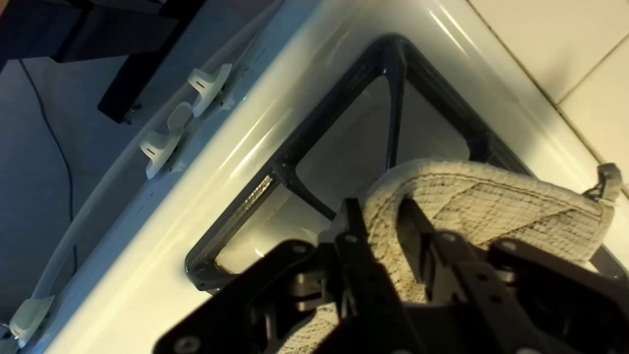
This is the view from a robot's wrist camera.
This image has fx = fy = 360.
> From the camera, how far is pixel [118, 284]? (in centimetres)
About 30.4 cm
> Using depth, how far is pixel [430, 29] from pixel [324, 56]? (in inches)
About 3.1 in
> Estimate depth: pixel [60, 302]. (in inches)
About 15.0 in
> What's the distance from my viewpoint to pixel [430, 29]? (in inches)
About 10.2 in
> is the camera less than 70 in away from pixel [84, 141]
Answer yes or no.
Yes
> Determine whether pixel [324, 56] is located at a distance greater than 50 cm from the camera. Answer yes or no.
No
